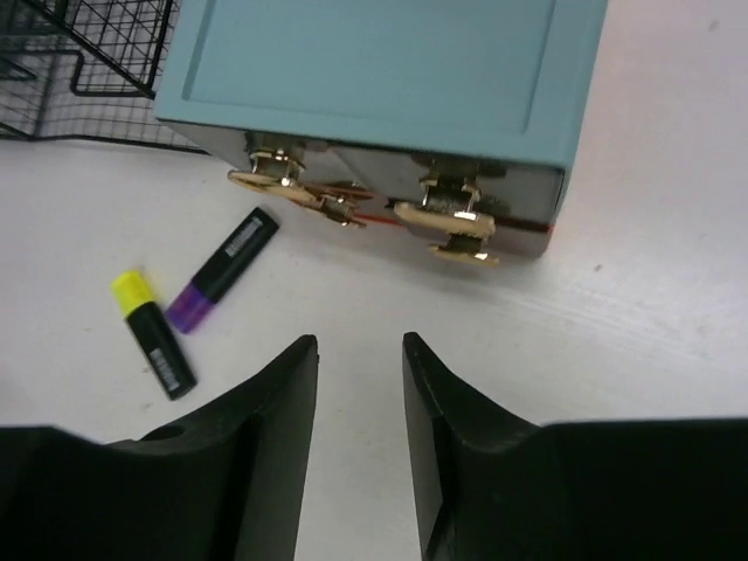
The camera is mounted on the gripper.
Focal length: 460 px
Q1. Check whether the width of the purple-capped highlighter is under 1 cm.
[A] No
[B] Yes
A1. [A] No

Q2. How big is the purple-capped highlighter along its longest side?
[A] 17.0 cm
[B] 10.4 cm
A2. [B] 10.4 cm

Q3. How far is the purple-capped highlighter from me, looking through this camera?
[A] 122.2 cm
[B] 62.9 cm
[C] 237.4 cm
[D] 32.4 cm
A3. [D] 32.4 cm

